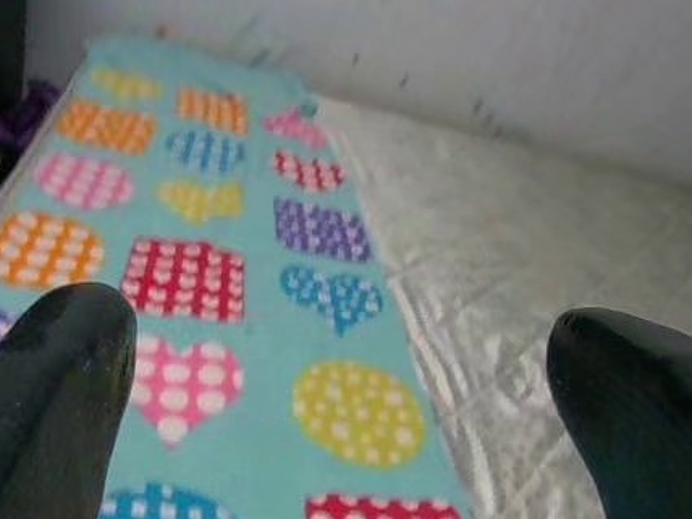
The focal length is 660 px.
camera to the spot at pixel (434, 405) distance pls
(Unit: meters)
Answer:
~0.673 meters
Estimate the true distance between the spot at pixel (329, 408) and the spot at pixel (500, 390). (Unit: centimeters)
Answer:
~21.7 centimeters
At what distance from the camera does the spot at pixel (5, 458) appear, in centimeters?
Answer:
~5.8 centimeters
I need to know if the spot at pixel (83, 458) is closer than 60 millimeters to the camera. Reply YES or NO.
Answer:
NO
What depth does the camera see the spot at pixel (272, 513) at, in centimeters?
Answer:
~50.0 centimeters
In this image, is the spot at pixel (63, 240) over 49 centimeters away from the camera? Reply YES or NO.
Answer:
YES
